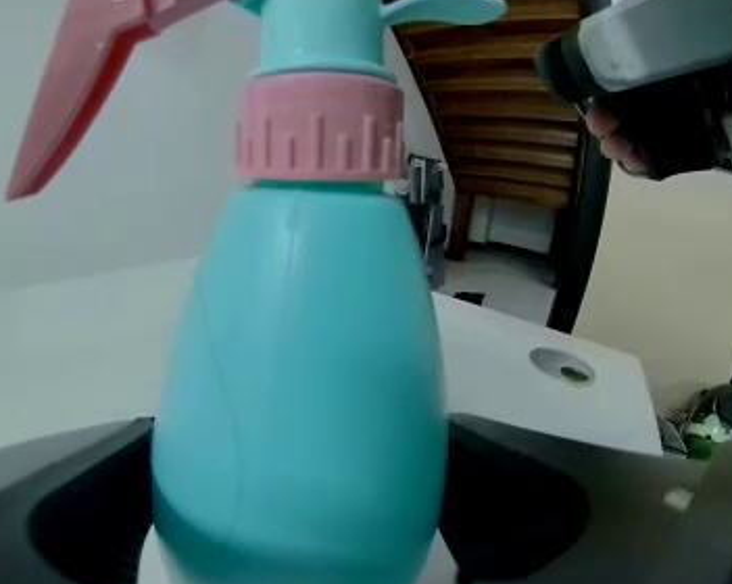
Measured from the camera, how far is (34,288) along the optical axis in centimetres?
25.6

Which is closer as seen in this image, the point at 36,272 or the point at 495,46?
the point at 36,272

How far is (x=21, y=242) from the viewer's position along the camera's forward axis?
1.878 feet

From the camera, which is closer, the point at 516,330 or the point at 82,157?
the point at 516,330

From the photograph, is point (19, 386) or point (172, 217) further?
point (172, 217)

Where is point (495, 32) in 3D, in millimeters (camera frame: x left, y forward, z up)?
(-915, 1638, 1619)

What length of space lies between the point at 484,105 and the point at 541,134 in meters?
0.536

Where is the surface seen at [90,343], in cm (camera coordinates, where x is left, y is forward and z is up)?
(23.9, 21.0, -5.1)

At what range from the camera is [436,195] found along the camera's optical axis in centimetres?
251.7

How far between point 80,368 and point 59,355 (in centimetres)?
3.1

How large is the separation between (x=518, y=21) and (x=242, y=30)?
5.221 feet

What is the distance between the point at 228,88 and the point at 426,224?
3.740 feet

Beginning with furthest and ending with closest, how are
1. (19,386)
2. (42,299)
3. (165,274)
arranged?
(165,274) → (42,299) → (19,386)

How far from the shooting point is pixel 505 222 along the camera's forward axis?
408.9 centimetres

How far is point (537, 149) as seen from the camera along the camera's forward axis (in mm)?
2552

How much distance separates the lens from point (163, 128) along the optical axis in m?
0.847

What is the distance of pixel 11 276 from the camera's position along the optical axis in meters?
0.567

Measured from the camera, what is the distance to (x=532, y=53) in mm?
1618

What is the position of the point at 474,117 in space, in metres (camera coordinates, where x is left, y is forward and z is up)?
(-0.987, 2.497, 1.468)

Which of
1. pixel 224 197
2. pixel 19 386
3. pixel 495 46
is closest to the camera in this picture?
pixel 19 386

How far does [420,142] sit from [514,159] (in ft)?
2.987

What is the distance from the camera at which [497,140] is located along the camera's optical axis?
2.654m

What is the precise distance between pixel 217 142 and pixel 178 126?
0.582ft
